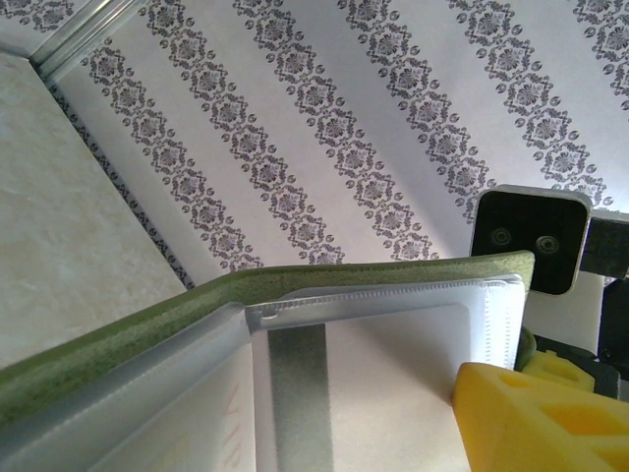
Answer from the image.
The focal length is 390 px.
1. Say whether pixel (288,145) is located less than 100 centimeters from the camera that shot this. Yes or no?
yes
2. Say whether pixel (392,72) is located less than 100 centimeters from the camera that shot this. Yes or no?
yes
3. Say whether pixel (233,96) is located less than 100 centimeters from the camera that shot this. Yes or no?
yes
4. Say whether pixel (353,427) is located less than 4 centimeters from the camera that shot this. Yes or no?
no
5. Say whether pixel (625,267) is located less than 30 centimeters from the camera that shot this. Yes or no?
yes
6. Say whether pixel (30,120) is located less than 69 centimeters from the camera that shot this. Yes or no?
yes
